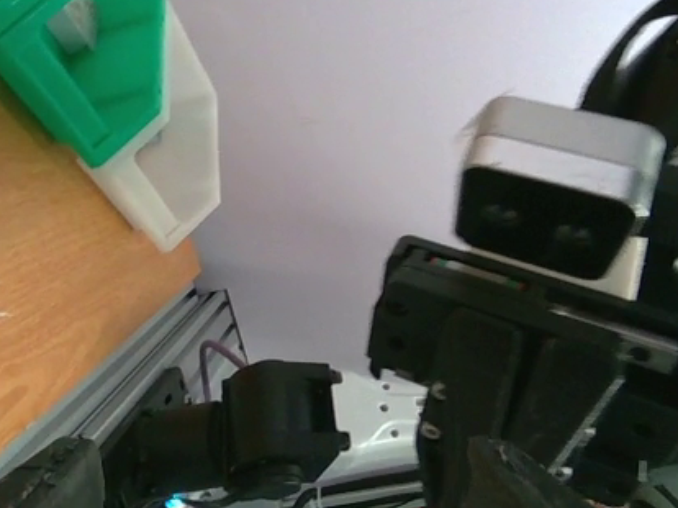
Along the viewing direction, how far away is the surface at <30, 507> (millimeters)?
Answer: 73 millimeters.
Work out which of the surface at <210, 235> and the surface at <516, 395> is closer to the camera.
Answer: The surface at <516, 395>.
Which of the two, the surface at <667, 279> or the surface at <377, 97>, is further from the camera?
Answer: The surface at <377, 97>.
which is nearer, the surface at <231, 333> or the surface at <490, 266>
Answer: The surface at <490, 266>.
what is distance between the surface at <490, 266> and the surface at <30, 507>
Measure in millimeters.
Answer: 165 millimeters.
